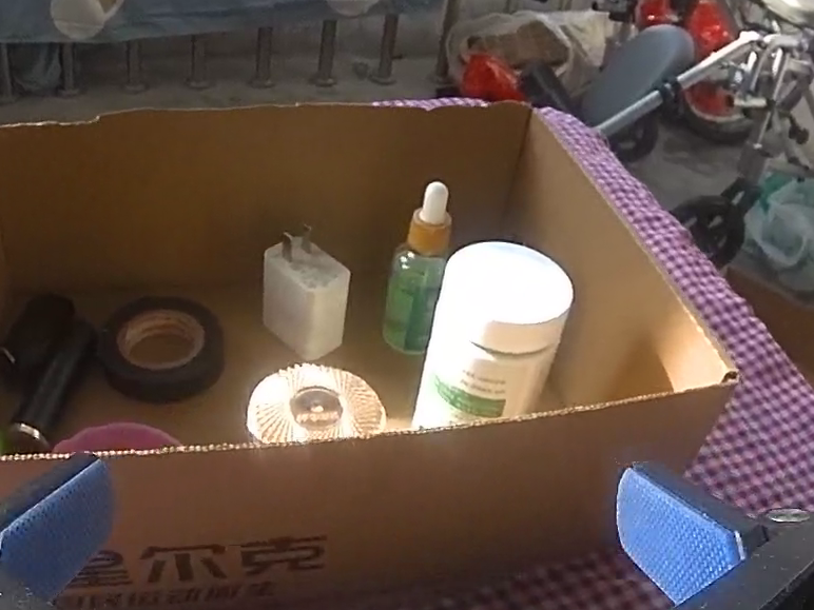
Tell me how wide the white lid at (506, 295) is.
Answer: 5cm.
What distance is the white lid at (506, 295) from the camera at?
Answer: 30cm.
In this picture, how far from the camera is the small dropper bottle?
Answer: 38cm.
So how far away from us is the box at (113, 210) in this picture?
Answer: 40cm.
